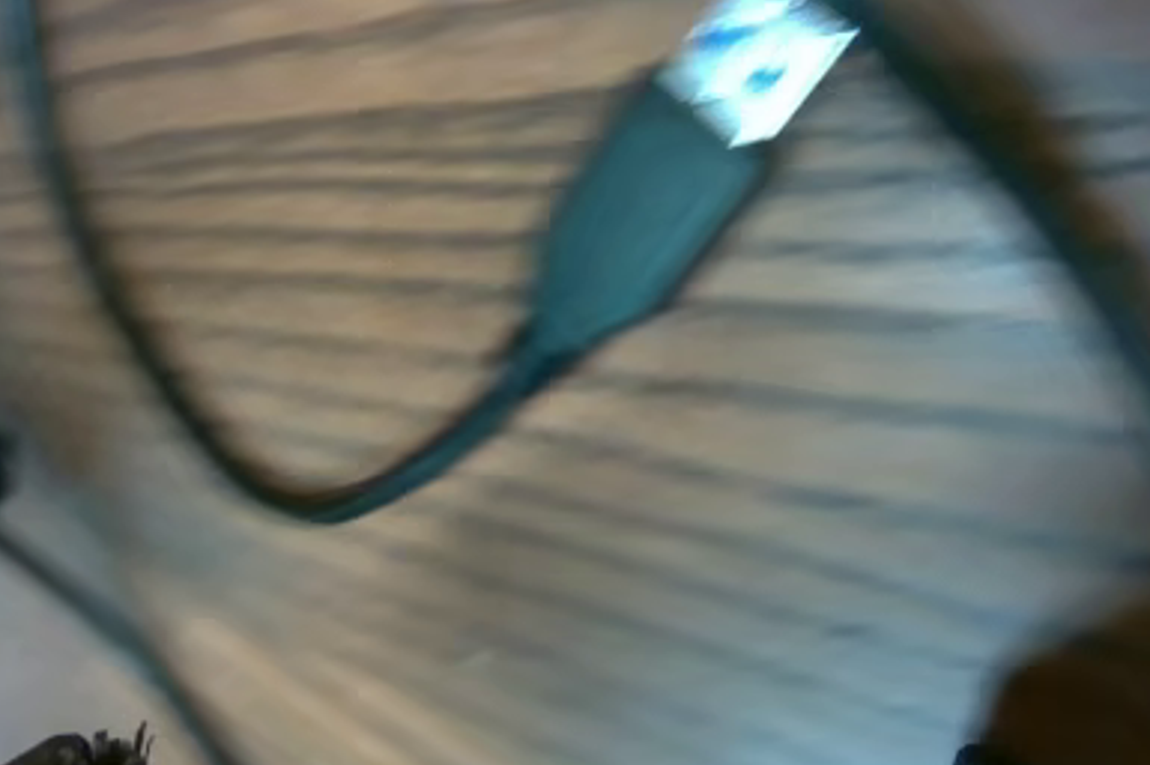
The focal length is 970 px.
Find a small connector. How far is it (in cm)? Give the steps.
Pixel: (766, 46)
Edge pixels: (704, 18), (805, 97)
Span in the image = √((805 − 704)² + (97 − 18)²) = 128 px
Physical span ≈ 1.3 cm
Distance from the camera = focal length × physical span ÷ span in the image = 970 × 1.3 ÷ 128 = 9.9 cm
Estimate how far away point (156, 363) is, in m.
0.164
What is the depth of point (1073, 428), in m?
0.087
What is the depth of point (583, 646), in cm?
12.6
